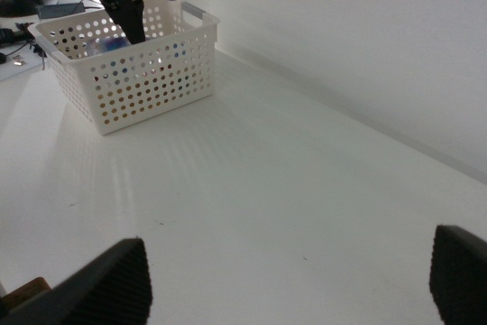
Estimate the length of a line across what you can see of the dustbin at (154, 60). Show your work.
True size ≈ 26.3 cm
Endpoints: (59, 80), (214, 49)
Size in pixels = √((214 − 59)² + (80 − 49)²) = 158 px
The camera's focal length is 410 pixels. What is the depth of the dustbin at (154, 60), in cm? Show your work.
Distance = focal length × true size ÷ size in pixels = 410 × 26.3 ÷ 158 = 68.2 cm
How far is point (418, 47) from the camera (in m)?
0.654
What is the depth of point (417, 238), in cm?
52.2
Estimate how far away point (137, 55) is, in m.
0.636
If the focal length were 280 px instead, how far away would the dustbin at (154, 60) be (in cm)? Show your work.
Distance = focal length × true size ÷ size in pixels = 280 × 26.3 ÷ 158 = 46.6 cm
